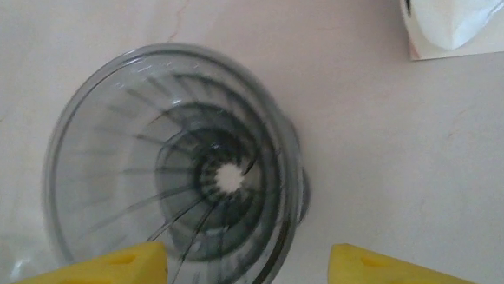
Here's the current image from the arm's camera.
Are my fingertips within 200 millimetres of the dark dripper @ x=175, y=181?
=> Yes
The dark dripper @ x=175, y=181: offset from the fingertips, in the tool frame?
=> Left 38 millimetres / down 31 millimetres / forward 83 millimetres
